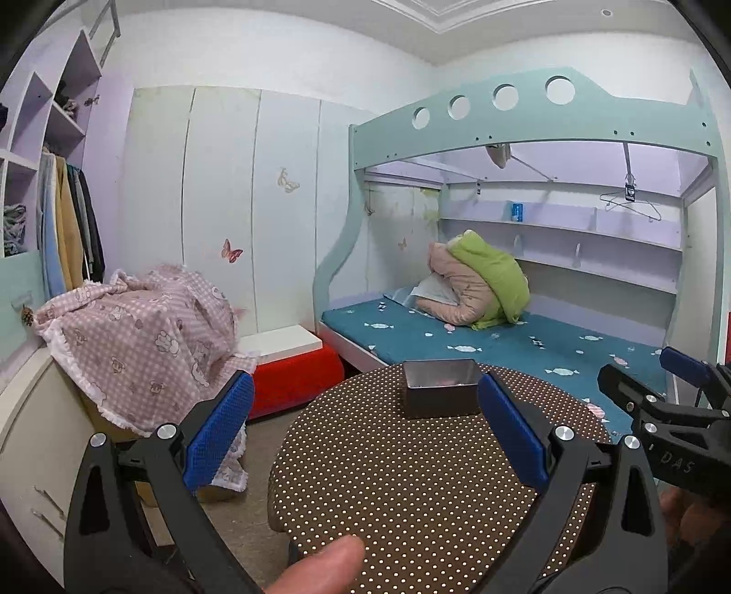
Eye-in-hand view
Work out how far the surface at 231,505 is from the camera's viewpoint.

786 mm, roughly.

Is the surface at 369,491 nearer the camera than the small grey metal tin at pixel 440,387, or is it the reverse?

I'd say the surface at 369,491.

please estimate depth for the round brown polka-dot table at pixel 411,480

I'd say 313 mm.

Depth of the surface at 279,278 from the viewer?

Roughly 1593 mm.

